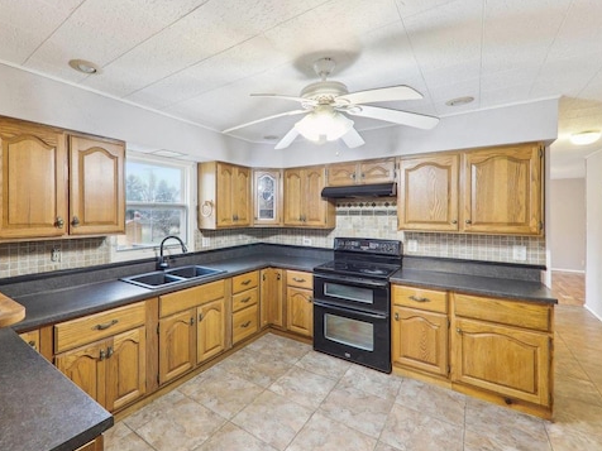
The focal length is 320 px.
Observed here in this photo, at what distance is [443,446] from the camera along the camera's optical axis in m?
2.11

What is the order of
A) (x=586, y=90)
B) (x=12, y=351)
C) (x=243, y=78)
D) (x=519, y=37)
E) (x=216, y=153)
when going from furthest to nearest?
(x=216, y=153)
(x=586, y=90)
(x=243, y=78)
(x=519, y=37)
(x=12, y=351)

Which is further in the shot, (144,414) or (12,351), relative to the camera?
(144,414)

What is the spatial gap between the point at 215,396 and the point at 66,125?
7.40 feet

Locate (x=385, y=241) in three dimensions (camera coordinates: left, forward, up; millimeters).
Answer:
(-862, 3520, -169)

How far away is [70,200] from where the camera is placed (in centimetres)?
199

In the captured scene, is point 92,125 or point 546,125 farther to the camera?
point 546,125

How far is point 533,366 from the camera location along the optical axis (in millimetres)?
2482

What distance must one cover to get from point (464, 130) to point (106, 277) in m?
3.28

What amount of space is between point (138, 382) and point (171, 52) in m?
2.20

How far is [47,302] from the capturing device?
6.15ft

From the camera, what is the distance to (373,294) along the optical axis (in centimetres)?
295

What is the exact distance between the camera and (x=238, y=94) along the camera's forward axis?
2.33 meters

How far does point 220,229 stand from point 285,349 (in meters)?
1.44

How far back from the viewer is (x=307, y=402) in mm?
2443

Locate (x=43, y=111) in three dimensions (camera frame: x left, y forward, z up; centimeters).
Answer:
(167, 184, 74)

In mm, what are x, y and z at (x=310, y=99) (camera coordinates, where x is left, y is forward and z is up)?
(-40, 1812, 725)

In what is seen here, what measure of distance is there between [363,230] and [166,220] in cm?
216

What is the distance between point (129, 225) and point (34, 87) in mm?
1302

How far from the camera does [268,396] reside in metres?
2.48

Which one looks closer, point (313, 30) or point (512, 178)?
point (313, 30)

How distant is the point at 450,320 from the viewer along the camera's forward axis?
2730mm

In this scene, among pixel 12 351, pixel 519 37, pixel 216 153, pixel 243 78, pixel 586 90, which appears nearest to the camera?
pixel 12 351
